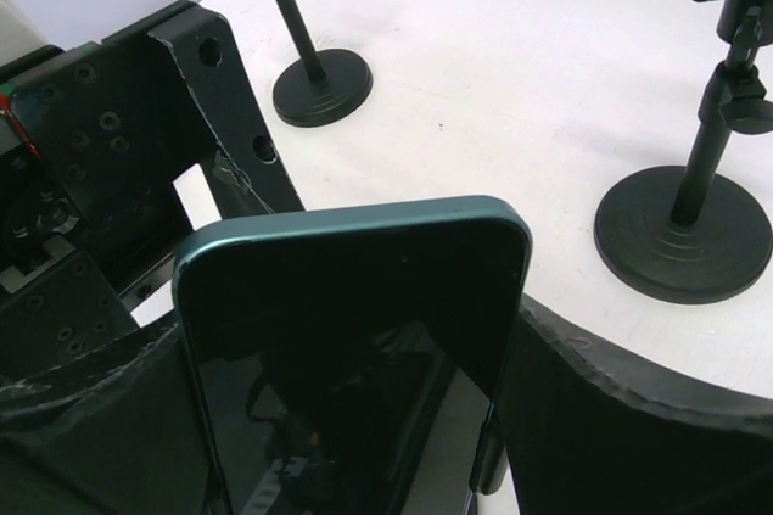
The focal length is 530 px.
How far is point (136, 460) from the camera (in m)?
0.084
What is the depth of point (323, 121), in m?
0.548
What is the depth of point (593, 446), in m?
0.084
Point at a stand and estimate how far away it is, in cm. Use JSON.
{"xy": [324, 85], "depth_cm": 56.5}
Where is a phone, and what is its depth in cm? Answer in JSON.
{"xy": [337, 302], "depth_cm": 10.5}
